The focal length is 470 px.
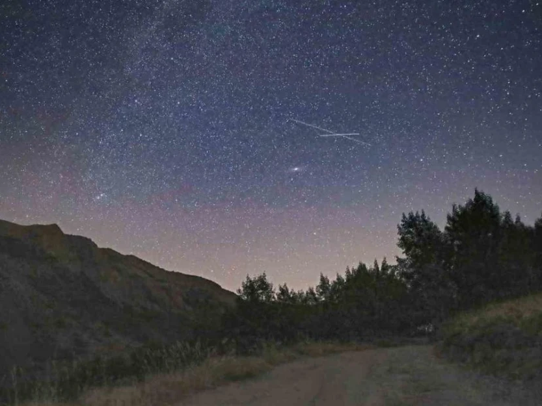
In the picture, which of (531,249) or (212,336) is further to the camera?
(531,249)

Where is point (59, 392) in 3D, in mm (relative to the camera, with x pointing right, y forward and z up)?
(-5001, 11187, -4480)

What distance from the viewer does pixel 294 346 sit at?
22.7 metres

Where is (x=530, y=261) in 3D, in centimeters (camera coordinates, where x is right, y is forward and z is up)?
(2894, 5295, -653)

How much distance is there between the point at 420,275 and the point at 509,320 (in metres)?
39.3

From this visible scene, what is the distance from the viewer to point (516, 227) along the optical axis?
2225 inches

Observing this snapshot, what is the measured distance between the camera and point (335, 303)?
191 ft

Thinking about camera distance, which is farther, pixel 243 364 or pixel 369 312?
pixel 369 312

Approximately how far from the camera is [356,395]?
898 centimetres

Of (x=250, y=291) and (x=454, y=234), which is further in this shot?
(x=454, y=234)

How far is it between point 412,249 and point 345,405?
165ft

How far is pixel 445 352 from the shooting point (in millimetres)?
16700

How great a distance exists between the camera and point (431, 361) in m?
14.9

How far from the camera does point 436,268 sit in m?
49.5

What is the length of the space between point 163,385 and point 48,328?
65.1 meters

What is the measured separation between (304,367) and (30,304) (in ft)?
214

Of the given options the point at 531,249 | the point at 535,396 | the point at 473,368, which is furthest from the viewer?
the point at 531,249

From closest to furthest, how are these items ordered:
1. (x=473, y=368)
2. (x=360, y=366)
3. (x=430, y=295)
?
(x=473, y=368)
(x=360, y=366)
(x=430, y=295)

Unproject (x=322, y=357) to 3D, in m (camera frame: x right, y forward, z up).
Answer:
(2.23, 20.56, -6.71)

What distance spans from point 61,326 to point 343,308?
42.6 metres

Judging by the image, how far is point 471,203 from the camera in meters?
54.6

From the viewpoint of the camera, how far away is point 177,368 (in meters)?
12.1

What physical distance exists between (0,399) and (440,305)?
140 feet
